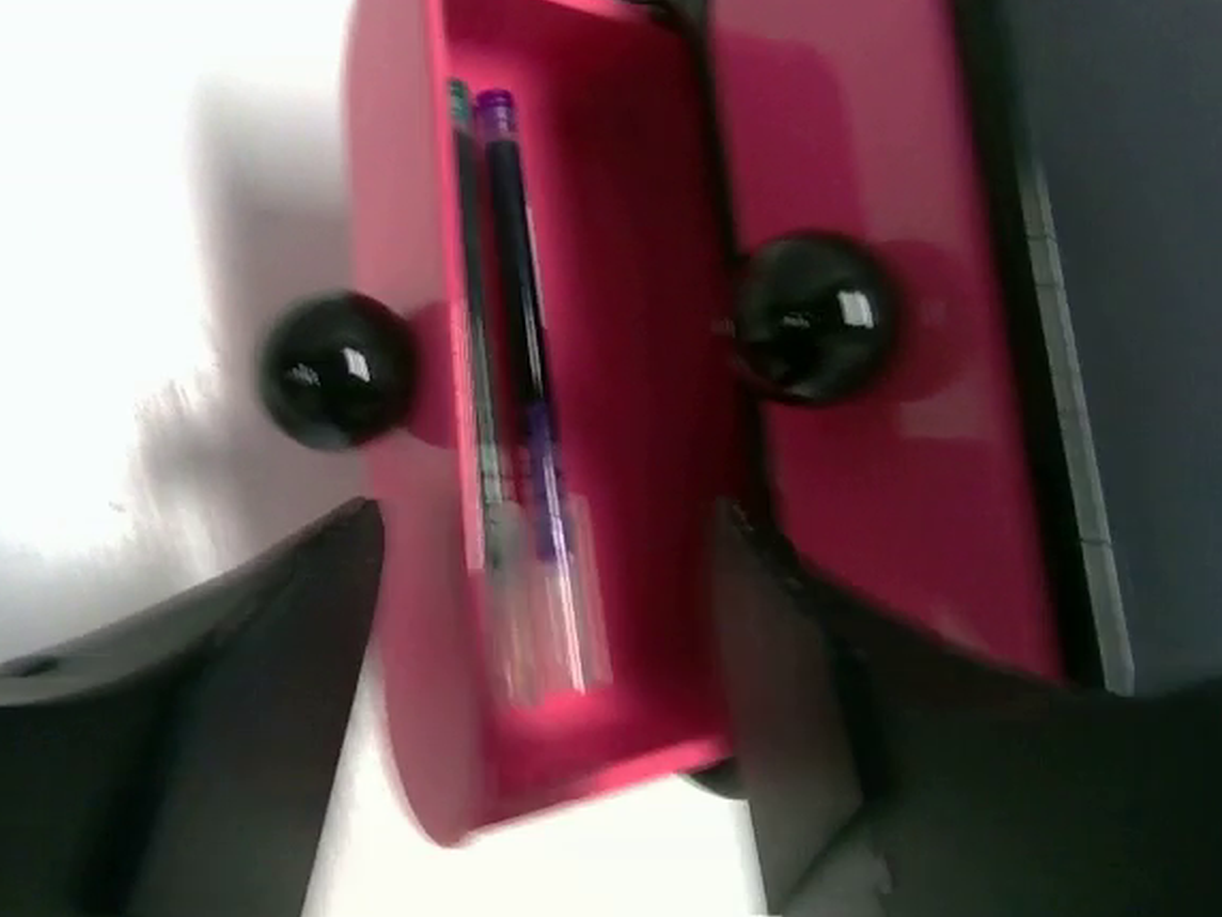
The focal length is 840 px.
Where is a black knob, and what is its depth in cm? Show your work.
Position in the image: (815, 296)
Endpoints: (817, 234), (817, 402)
Size in the image = 402 - 234 = 168 px
Actual size ~ 3.0 cm
Depth = focal length * actual size / size in the image = 840 * 3.0 / 168 = 15.0 cm
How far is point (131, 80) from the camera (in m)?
0.227
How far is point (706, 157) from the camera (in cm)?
19.5
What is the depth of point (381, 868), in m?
0.236
